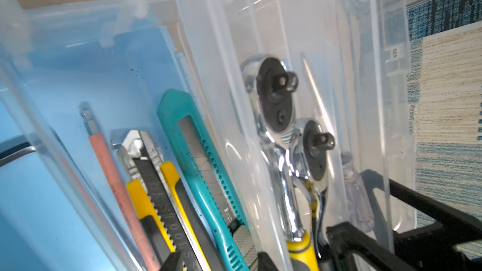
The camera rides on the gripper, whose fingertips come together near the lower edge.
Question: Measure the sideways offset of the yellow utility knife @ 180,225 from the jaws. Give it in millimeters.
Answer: About 23mm left.

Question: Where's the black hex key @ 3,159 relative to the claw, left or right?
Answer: Easy: left.

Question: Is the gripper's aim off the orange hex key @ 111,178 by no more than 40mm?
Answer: no

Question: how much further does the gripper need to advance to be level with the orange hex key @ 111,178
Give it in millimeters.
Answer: Estimated 91mm.

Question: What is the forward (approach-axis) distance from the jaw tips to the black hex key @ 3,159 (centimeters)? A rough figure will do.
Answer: Something like 7cm.

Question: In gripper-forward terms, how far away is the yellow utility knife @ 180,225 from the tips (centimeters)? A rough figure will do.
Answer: The yellow utility knife @ 180,225 is 3cm ahead.

